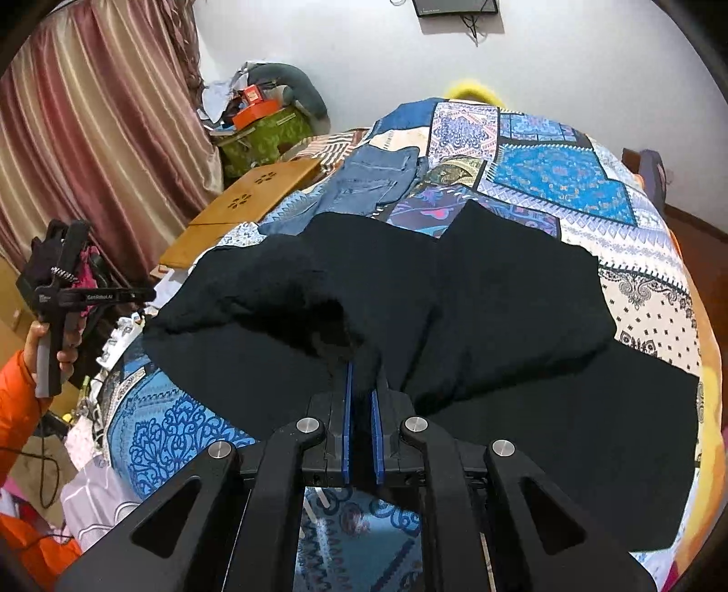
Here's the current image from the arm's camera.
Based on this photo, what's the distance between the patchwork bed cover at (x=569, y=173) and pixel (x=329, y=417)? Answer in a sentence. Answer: A straight line from the patchwork bed cover at (x=569, y=173) to pixel (x=329, y=417) would be 52.9 cm long.
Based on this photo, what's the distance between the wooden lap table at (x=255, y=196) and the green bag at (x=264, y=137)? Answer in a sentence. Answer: A straight line from the wooden lap table at (x=255, y=196) to the green bag at (x=264, y=137) would be 85.3 cm long.
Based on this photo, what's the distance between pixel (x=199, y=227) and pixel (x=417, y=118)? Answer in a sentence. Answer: A straight line from pixel (x=199, y=227) to pixel (x=417, y=118) would be 68.3 cm long.
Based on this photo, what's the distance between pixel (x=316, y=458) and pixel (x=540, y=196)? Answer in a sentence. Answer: A straight line from pixel (x=316, y=458) to pixel (x=540, y=196) would be 43.2 cm long.
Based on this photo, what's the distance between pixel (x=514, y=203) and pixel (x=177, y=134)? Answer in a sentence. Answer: A straight line from pixel (x=514, y=203) to pixel (x=177, y=134) would be 177.8 cm long.
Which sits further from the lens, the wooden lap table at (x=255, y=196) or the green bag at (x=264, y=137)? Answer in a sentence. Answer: Between the green bag at (x=264, y=137) and the wooden lap table at (x=255, y=196), the object deeper in the scene is the green bag.
